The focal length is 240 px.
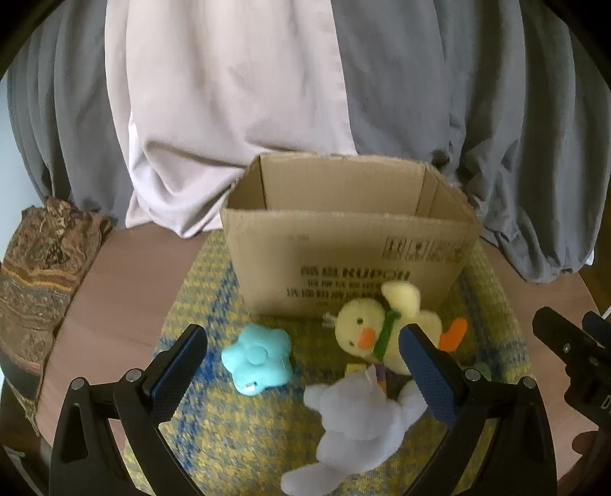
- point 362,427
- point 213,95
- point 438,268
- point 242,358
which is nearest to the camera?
point 362,427

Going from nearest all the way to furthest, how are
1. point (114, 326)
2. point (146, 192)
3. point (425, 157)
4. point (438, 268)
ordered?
1. point (438, 268)
2. point (114, 326)
3. point (146, 192)
4. point (425, 157)

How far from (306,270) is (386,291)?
0.254 ft

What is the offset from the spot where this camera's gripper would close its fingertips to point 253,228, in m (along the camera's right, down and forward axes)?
(-0.040, -0.060, 0.056)

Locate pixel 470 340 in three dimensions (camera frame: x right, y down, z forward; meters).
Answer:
(0.218, 0.106, 0.237)

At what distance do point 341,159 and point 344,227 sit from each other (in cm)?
14.6

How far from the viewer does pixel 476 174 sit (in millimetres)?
334

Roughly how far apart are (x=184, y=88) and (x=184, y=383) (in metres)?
0.359

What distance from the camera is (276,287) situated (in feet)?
0.779

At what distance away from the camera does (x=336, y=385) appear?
0.161 meters

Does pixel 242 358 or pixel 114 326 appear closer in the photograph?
pixel 242 358

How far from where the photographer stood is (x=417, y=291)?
20.0 cm

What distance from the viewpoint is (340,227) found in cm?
17.8

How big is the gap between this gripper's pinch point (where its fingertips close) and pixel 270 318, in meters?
0.159

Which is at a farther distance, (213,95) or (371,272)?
(213,95)

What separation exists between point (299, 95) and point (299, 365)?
0.381 meters

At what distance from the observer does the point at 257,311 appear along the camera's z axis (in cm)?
27.5

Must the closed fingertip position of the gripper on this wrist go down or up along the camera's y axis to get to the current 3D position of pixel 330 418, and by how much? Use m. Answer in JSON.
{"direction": "down", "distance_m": 0.084}

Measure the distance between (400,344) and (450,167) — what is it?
436 mm

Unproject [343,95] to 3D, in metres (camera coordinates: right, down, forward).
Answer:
(0.077, -0.307, 0.361)

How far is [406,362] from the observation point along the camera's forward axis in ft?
0.311

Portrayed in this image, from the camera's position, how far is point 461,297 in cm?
28.7

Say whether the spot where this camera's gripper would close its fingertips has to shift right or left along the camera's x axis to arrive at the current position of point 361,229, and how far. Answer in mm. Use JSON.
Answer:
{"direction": "right", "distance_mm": 45}

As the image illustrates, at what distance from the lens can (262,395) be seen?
0.211 meters

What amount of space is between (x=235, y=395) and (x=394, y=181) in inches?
12.73

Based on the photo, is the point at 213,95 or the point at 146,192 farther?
the point at 146,192

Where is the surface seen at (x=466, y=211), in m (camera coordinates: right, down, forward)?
(0.161, -0.047, 0.187)
